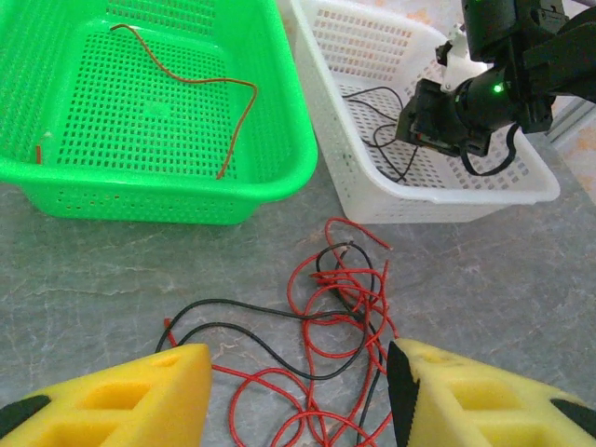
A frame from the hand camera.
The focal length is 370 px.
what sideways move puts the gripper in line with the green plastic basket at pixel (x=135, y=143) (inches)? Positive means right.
-6.6
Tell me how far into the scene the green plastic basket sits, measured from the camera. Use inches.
14.7
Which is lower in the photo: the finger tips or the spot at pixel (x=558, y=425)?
the spot at pixel (x=558, y=425)
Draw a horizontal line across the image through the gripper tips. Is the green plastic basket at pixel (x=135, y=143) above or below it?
above
